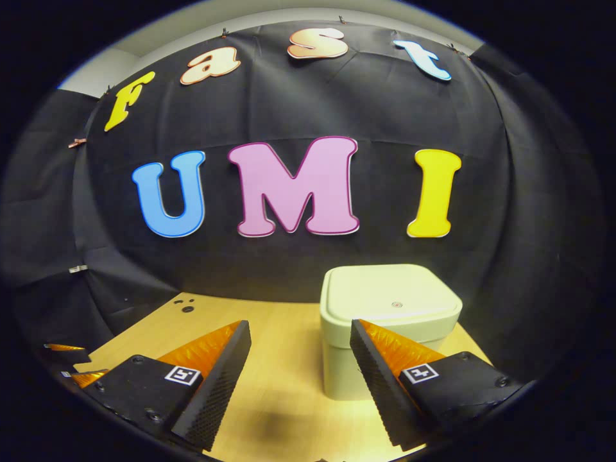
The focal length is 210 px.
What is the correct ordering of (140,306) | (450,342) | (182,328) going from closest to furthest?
(450,342) < (182,328) < (140,306)

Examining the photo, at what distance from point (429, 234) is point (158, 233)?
0.912m

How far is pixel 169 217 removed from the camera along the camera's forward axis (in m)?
0.577

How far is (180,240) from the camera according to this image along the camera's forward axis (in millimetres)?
632

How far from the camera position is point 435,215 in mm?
538

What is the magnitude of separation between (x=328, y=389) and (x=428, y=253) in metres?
0.530

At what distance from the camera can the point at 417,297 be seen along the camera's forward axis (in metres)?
0.244

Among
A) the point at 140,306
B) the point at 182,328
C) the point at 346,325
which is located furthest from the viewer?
the point at 140,306

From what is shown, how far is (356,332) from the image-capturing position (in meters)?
0.127

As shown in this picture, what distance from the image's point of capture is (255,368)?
0.392 meters

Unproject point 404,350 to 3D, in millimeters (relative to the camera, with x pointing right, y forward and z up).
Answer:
(57, 90, -77)

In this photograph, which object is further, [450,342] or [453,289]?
[453,289]

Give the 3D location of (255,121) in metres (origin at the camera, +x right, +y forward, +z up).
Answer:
(-0.142, 0.491, 0.351)

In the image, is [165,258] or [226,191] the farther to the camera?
[165,258]

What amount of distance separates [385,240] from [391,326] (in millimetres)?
416

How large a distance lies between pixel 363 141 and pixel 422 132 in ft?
0.622

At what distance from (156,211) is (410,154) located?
2.710 ft

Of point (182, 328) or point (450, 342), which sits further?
point (182, 328)

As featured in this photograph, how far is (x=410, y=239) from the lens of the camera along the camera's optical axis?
1.874 ft

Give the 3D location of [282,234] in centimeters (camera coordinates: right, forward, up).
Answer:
(-7.6, 59.9, -1.2)

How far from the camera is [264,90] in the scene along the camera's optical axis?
457 millimetres

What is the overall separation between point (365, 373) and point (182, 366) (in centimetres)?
10.3

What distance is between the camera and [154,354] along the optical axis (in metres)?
0.367
